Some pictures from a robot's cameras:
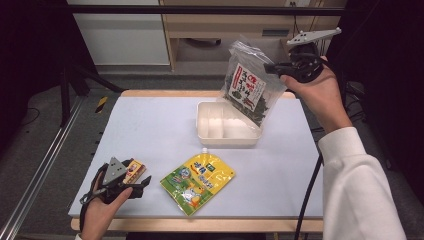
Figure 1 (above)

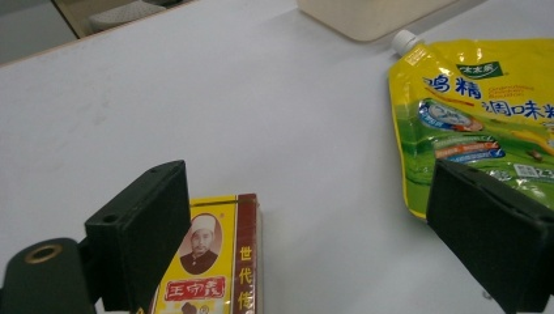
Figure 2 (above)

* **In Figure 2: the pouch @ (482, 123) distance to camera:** 18cm.
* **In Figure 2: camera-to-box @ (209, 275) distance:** 14cm.
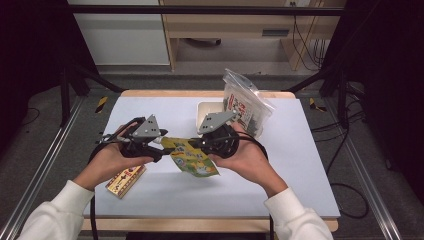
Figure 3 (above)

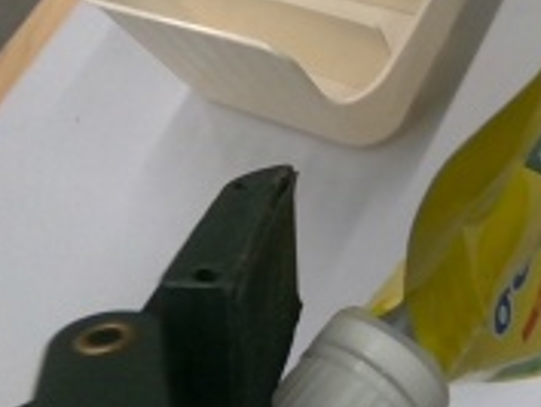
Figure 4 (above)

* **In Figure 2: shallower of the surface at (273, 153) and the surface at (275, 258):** The surface at (275, 258).
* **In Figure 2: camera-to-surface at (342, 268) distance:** 15cm.
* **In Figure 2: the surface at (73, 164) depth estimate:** 23cm.
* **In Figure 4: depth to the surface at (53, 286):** 36cm.
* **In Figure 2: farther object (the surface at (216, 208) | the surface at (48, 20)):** The surface at (48, 20).
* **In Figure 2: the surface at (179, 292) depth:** 13cm.
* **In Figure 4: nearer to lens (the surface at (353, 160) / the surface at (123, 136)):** The surface at (353, 160).
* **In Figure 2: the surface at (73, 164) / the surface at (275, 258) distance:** 18cm.
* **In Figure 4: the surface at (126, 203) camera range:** 36cm.
